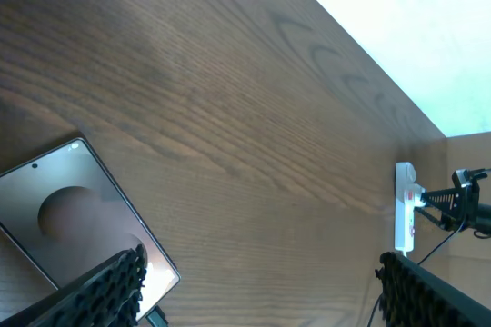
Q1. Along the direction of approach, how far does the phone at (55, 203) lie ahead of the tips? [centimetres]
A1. about 11.7 cm

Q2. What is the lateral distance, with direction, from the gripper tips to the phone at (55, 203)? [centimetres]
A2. left 16.4 cm

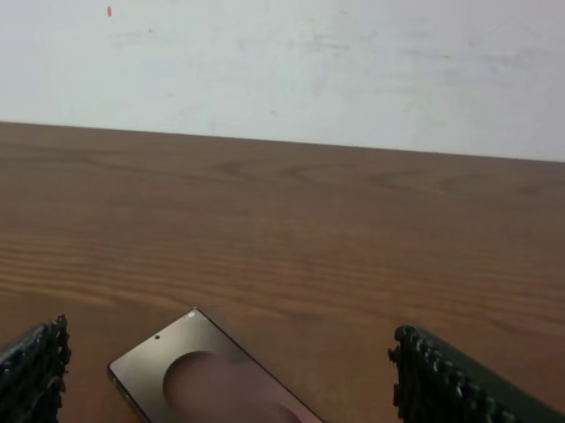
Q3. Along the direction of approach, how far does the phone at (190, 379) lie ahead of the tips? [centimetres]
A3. about 11.1 cm

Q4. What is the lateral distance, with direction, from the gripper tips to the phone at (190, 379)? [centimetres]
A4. left 3.2 cm

